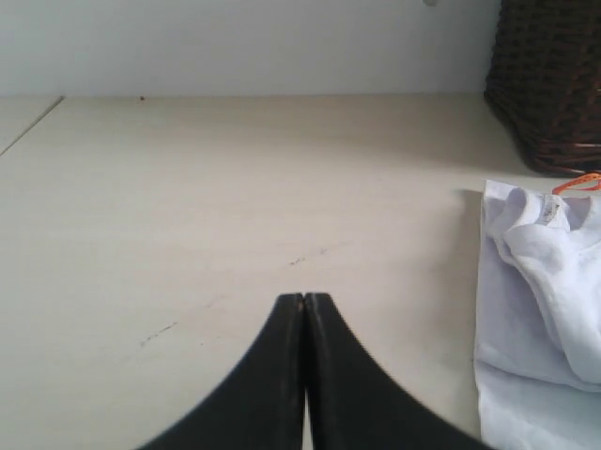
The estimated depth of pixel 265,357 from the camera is 8.5 centimetres.
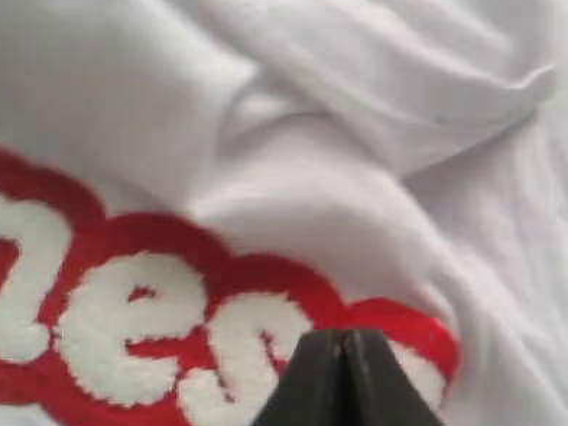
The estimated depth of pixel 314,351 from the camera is 10.6 centimetres.
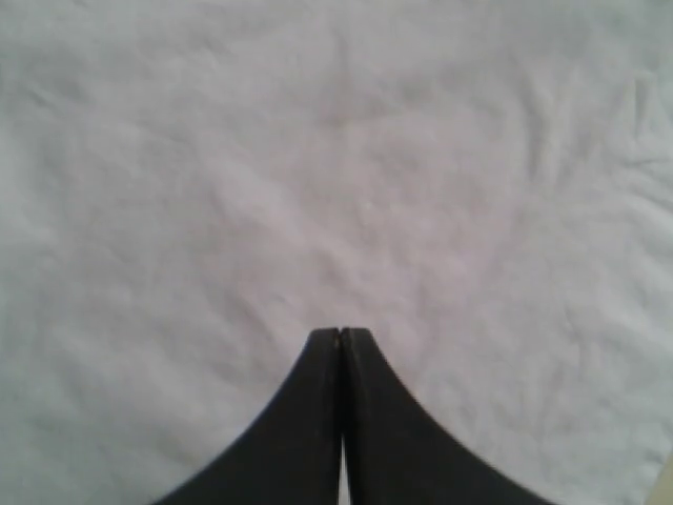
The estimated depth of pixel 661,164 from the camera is 22.4 centimetres.
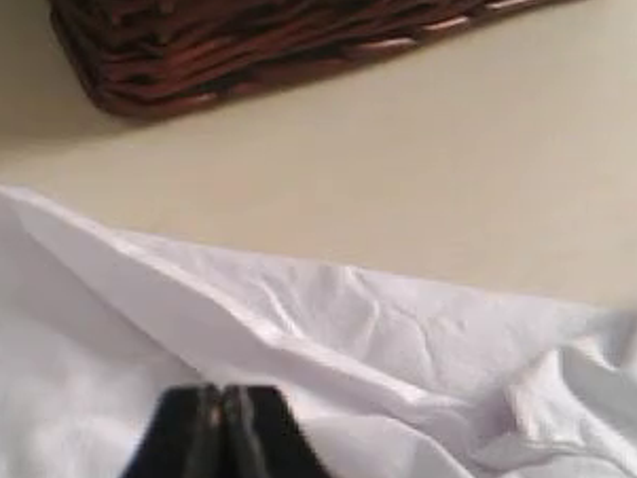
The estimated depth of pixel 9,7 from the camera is 47.4 centimetres.
